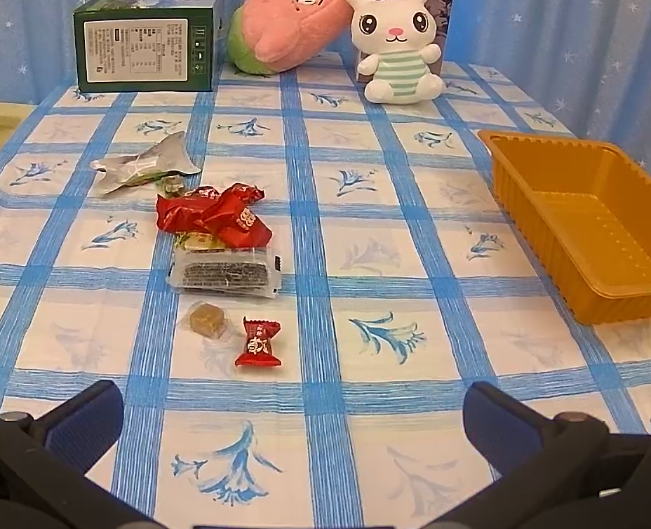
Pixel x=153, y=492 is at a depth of 10.8 in.
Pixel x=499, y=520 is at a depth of 2.5 in.
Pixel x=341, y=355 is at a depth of 14.7 in.
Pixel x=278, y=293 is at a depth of 16.4 in.
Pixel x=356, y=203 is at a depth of 20.8 in.
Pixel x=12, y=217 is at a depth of 17.6 in.
